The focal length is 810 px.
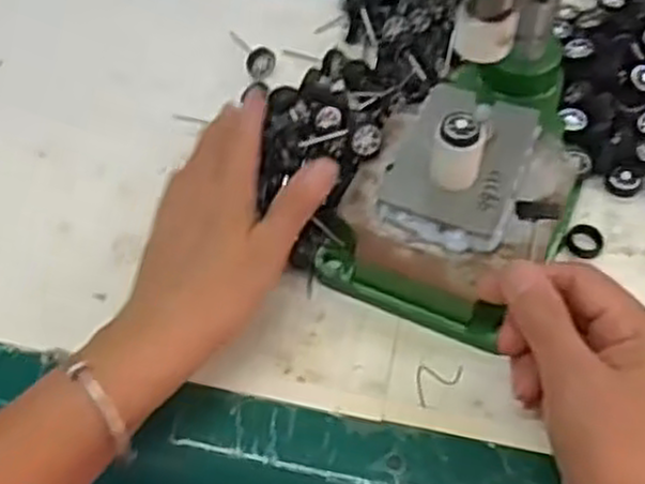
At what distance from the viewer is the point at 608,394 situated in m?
0.331

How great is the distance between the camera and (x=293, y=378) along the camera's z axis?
1.349ft

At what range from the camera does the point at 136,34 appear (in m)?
0.568

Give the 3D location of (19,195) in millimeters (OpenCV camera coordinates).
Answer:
(-185, -28, 483)

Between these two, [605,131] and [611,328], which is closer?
[611,328]

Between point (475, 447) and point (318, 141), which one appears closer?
point (475, 447)

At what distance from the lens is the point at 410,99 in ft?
1.602

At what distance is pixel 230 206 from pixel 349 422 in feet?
0.405

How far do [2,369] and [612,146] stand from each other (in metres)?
0.361

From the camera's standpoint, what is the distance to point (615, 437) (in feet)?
1.063

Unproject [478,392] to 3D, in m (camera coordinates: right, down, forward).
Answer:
(0.077, 0.075, 0.410)

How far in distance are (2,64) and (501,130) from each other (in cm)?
34.1

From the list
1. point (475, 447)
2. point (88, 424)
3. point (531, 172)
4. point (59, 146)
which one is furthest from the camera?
point (59, 146)

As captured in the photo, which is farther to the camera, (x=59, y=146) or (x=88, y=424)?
(x=59, y=146)

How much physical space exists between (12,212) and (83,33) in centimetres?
16.0

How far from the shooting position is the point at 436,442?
0.393 metres

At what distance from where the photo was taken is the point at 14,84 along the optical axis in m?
0.537

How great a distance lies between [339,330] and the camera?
0.428 m

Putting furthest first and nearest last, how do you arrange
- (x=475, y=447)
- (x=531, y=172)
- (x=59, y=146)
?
(x=59, y=146), (x=531, y=172), (x=475, y=447)

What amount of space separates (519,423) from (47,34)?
0.413 meters

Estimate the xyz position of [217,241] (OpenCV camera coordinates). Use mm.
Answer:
(-51, 0, 390)

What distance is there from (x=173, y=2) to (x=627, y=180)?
1.097 feet

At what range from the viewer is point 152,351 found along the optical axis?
0.358m
